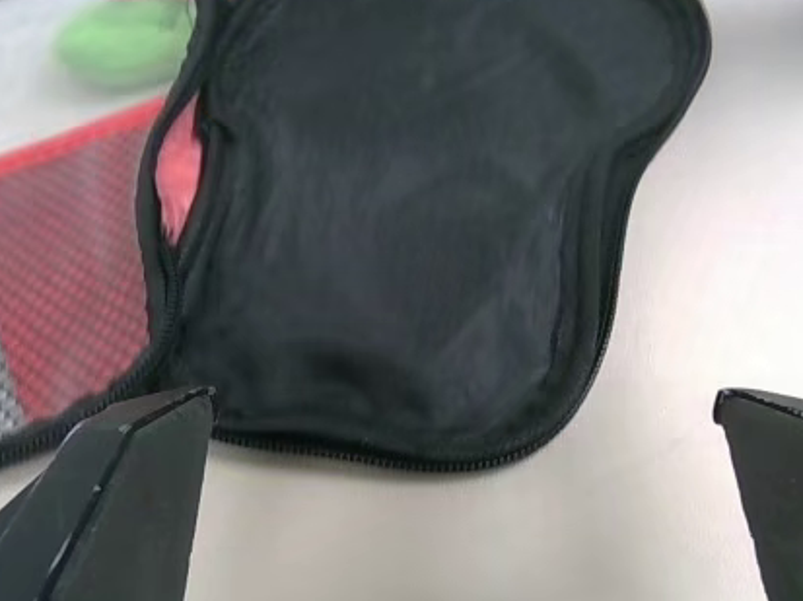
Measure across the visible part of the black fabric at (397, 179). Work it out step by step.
Actual span ≈ 12.8 cm
Endpoints: (213, 152), (628, 213)
Span in pixels = √((628 - 213)² + (213 - 152)²) = 419 px
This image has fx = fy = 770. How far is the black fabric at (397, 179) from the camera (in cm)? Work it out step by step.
Depth = focal length × actual span / span in pixels = 770 × 12.8 / 419 = 23.5 cm
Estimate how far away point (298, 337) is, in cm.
20.4
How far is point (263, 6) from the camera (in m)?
0.300
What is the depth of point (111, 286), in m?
0.218
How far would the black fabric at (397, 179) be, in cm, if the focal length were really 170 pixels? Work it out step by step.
Depth = focal length × actual span / span in pixels = 170 × 12.8 / 419 = 5.2 cm
